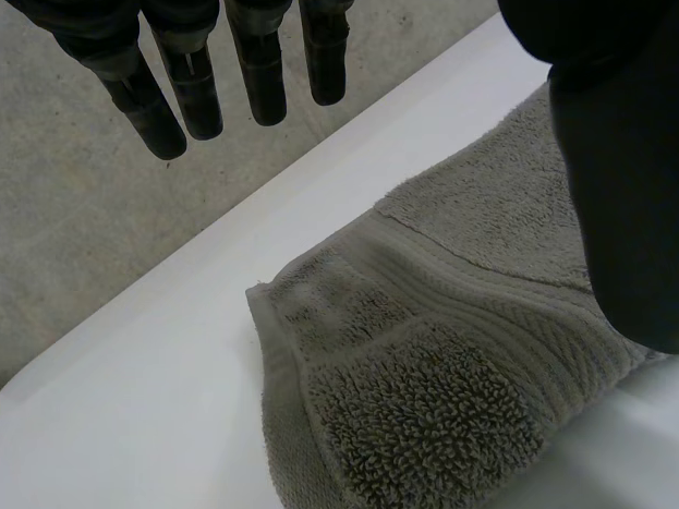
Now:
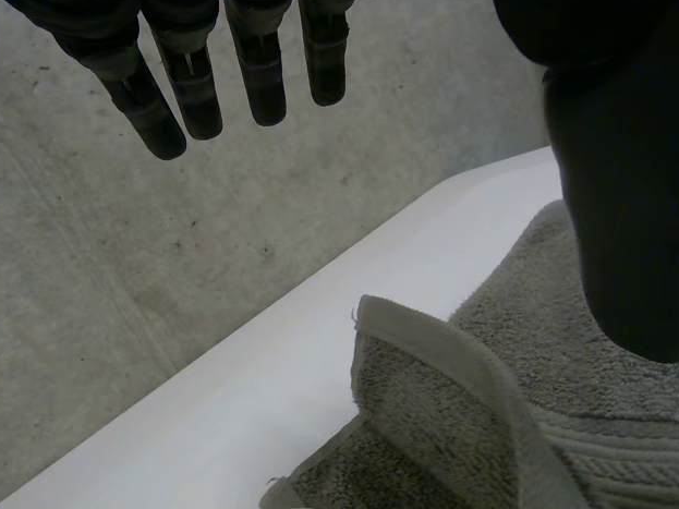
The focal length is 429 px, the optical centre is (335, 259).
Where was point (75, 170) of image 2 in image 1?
out of view
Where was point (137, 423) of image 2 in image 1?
[308, 167]
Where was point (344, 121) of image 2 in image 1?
out of view
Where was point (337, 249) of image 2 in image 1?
[474, 21]
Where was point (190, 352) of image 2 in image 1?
[336, 120]
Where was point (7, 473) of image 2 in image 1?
[206, 207]
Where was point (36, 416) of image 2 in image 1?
[220, 165]
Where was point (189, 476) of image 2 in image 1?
[392, 167]
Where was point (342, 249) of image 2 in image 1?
[480, 21]
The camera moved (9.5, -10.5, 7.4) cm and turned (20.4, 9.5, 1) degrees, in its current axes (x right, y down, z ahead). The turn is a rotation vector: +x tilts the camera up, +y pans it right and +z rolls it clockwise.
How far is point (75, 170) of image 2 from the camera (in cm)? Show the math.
In image 1: out of view, so can't triangulate
Estimated depth ≈ 54.8 cm
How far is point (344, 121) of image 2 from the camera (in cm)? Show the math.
In image 1: out of view, so can't triangulate
Estimated depth ≈ 78.4 cm
